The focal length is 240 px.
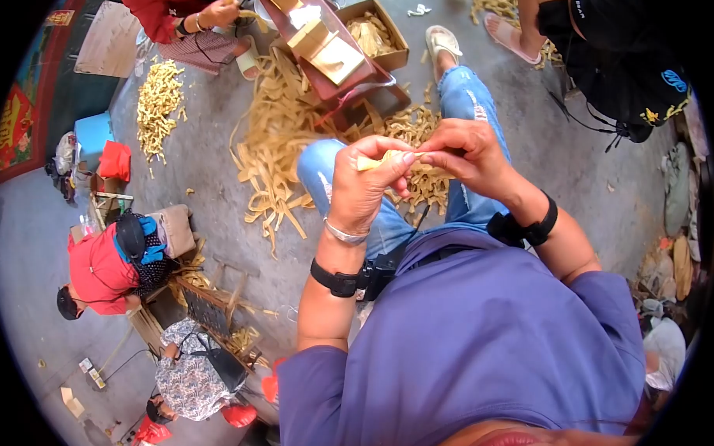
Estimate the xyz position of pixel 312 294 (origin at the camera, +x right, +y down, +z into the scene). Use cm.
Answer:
(-5.8, 9.6, 30.7)

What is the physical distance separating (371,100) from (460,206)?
54.6 centimetres

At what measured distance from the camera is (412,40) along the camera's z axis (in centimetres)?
68.6

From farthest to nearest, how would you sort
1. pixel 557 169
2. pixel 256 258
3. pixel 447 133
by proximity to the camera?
pixel 256 258 → pixel 557 169 → pixel 447 133

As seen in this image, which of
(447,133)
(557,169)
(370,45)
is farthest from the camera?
(557,169)

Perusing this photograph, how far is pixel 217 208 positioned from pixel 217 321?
588mm

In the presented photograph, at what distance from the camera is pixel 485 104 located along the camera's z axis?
329 millimetres

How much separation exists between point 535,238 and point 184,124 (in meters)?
1.544

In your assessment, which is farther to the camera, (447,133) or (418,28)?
(418,28)

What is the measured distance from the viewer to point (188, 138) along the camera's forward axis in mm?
1021

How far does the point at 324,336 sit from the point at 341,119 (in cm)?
64.1

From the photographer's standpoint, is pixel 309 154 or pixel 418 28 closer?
pixel 309 154

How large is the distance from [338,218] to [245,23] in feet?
3.944

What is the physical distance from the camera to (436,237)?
15.79 inches

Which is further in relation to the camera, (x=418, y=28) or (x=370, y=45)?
(x=418, y=28)

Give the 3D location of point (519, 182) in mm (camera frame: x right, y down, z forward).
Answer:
(183, -44, 221)

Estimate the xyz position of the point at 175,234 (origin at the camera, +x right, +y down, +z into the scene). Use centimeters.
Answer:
(-96.2, 6.7, 100.3)

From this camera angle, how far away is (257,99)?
829mm

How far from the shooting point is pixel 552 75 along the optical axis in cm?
58.1

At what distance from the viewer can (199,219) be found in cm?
119.3

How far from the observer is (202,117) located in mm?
978

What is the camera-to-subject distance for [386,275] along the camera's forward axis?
31.8cm

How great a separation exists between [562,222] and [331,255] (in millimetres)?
301
